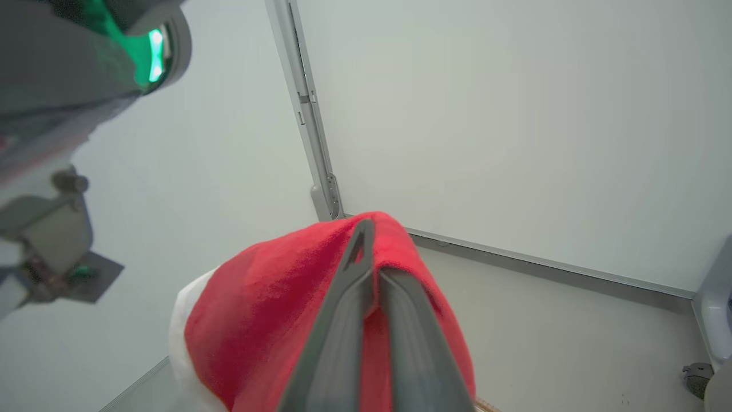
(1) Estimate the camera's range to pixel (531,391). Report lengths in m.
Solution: The depth is 0.504 metres.
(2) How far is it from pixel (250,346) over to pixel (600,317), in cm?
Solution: 76.6 centimetres
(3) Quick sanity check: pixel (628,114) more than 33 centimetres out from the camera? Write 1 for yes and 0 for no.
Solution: 1
